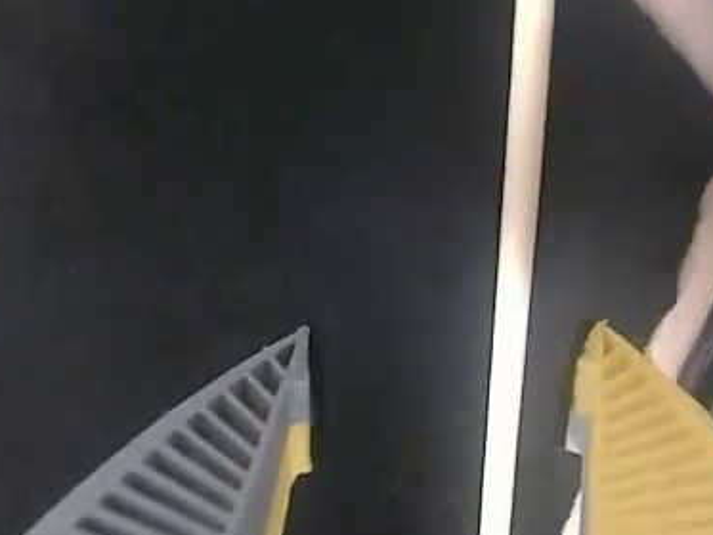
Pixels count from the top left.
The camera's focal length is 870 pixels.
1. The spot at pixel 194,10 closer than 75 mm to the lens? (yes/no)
No
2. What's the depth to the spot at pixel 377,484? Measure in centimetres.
17.1 cm
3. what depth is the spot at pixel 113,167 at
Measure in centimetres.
15.1 cm
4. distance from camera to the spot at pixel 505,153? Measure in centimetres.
14.5 cm
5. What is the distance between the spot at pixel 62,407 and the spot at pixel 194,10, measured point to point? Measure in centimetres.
7.9 cm
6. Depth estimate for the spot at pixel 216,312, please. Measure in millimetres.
160 mm
